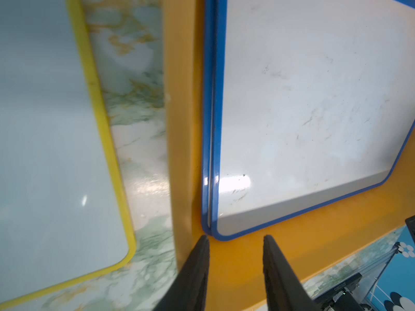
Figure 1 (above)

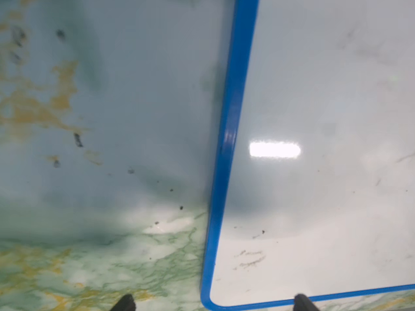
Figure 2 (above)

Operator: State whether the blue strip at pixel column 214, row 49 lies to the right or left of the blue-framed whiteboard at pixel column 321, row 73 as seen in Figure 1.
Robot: left
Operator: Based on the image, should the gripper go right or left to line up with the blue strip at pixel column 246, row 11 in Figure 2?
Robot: right
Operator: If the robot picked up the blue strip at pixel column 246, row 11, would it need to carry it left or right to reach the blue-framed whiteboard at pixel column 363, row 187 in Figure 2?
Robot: right
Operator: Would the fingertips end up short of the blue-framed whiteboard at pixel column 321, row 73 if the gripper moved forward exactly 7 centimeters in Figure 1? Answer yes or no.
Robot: Yes.
